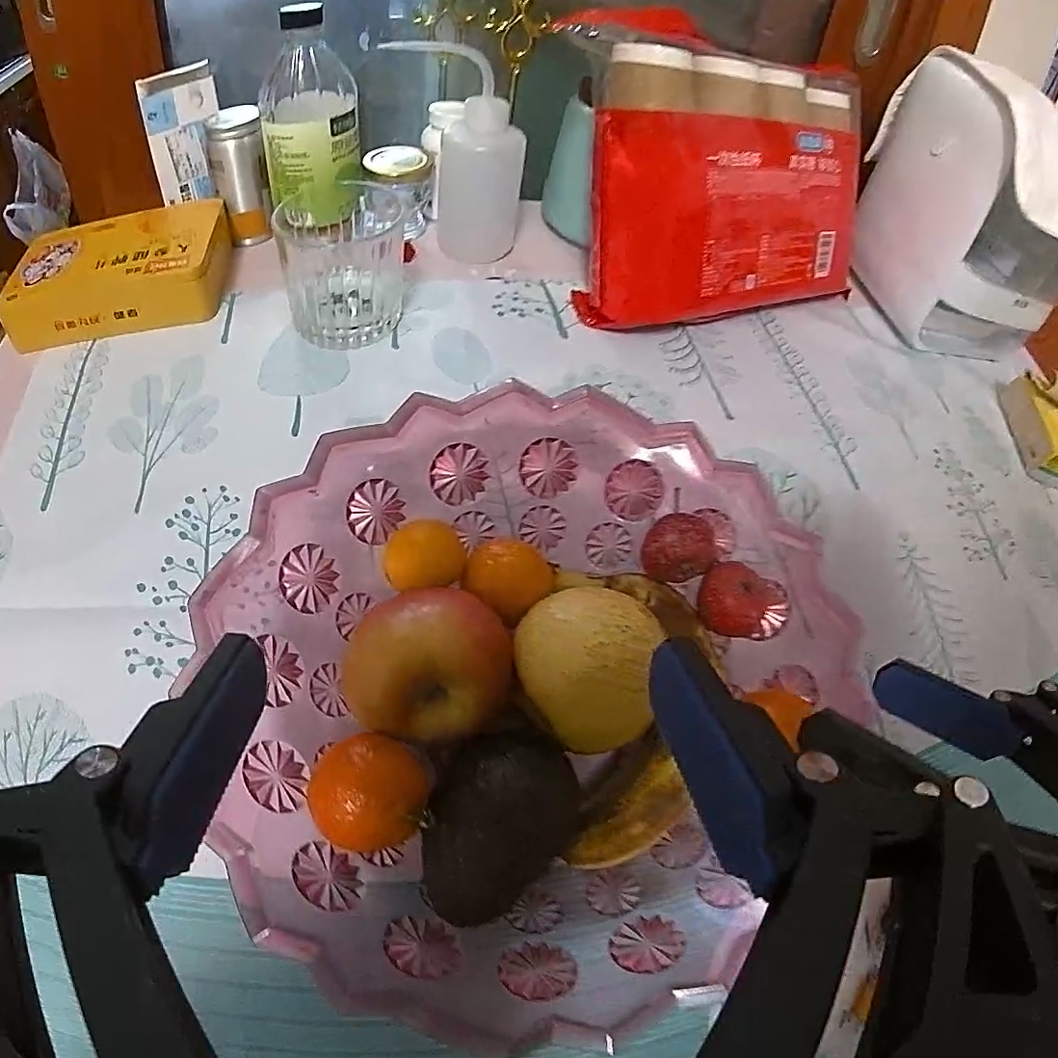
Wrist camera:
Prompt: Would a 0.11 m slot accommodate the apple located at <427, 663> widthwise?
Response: Yes.

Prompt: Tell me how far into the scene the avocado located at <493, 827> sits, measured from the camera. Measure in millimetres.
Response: 178 mm.

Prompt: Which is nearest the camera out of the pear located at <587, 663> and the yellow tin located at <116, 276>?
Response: The pear.

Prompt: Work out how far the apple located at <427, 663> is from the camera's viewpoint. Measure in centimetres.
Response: 20.2 cm.

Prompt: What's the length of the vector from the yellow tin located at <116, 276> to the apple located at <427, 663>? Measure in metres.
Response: 0.346 m.

